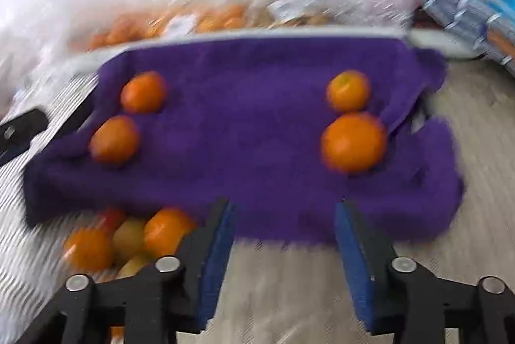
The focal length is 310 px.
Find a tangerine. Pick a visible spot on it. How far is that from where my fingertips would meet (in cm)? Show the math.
Where the fingertips would meet: at (285, 212), depth ≈ 12.9 cm
Tangerine: at (354, 142), depth ≈ 19.1 cm
Ahead = object depth - fingertip depth = 19.1 - 12.9 = 6.2 cm
Right of the fingertips ≈ 4.4 cm
Down from the fingertips ≈ -2.7 cm
Straight-line distance = √(ahead² + right² + down²) = √(6.2² + 4.4² + (-2.7)²) = 8.1 cm
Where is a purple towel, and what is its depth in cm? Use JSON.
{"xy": [243, 119], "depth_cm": 26.2}
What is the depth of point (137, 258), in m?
0.17
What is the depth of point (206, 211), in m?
0.17
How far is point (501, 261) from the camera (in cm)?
14.6
